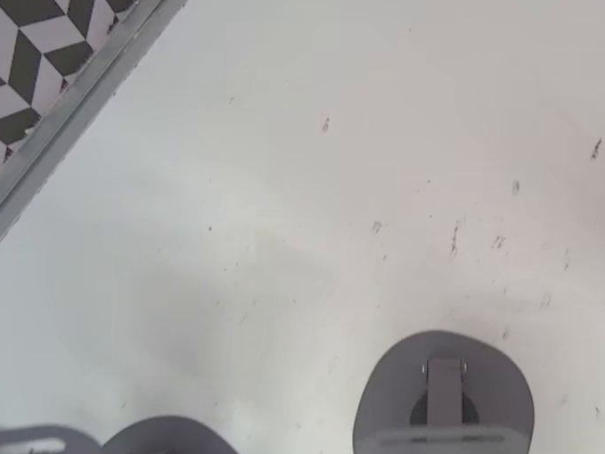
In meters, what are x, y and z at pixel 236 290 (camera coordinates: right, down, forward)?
(-0.029, 0.031, 0.317)

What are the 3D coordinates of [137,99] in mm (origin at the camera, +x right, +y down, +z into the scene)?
(-80, -60, 365)

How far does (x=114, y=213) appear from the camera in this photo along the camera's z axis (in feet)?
1.129

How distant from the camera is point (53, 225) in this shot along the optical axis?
0.347 metres

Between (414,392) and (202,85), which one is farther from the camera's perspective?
(202,85)

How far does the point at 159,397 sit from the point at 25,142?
19.8cm

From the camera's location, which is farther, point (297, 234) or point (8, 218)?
point (8, 218)

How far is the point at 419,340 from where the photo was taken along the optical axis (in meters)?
0.289

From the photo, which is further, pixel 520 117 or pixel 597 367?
pixel 520 117

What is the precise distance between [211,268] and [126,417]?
0.075 meters

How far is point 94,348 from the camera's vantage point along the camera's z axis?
32.1 centimetres

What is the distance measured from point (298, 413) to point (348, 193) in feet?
0.356

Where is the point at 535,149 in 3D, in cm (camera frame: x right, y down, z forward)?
(12.8, -4.0, 31.3)

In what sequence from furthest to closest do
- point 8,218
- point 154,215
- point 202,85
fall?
point 8,218 → point 202,85 → point 154,215

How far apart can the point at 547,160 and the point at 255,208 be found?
6.20 inches

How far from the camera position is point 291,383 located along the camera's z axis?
29.5cm

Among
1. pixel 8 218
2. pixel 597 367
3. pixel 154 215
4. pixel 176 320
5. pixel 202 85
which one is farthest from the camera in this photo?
pixel 8 218

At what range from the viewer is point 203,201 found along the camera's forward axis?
338 millimetres

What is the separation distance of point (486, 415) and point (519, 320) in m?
0.048

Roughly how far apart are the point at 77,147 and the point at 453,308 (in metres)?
0.208

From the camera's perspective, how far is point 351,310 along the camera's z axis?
302 mm

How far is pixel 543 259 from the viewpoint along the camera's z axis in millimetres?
290

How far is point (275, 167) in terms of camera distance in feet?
1.108
